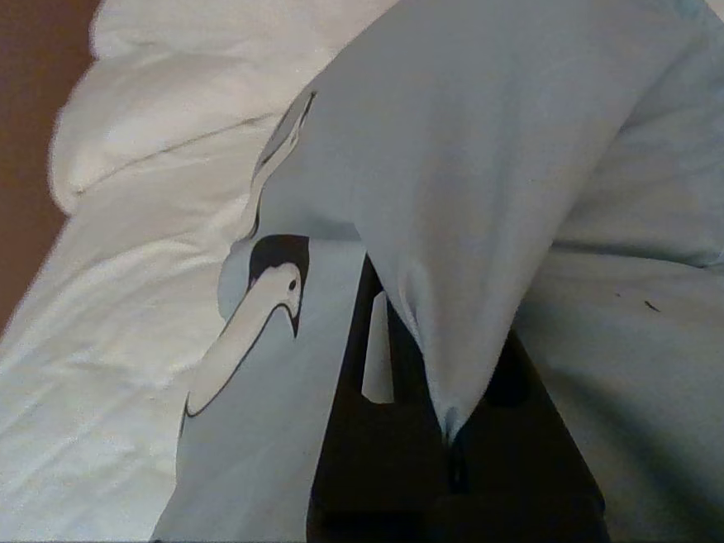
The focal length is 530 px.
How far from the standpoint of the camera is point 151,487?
587mm

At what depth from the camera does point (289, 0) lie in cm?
77.4

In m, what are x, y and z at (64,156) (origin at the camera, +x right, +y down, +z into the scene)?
(-0.545, -0.211, 1.003)

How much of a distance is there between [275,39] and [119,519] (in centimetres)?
64.6

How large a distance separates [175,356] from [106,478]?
0.511 ft

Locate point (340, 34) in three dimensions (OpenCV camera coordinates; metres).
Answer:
(-0.029, -0.322, 0.727)

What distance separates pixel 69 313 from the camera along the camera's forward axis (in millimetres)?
826

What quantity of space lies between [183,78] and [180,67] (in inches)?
1.10

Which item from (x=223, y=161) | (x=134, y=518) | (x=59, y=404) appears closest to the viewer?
(x=134, y=518)

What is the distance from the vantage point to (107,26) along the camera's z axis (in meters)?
1.02

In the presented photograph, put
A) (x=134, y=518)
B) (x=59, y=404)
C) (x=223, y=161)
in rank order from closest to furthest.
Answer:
(x=134, y=518), (x=59, y=404), (x=223, y=161)

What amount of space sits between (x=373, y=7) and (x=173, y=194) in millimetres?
442

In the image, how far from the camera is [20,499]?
2.128 feet

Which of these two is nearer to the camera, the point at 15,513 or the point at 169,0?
the point at 15,513

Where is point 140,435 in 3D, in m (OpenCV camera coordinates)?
(-0.257, 0.191, 0.636)

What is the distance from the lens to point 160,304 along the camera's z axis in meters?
0.76

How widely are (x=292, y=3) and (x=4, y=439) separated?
0.71 metres

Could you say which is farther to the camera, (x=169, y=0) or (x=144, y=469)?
(x=169, y=0)

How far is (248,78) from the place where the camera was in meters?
0.85

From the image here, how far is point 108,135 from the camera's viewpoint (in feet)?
3.14

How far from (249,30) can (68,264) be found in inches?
19.29

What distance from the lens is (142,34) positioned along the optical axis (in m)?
0.99

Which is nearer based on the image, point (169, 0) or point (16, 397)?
point (16, 397)
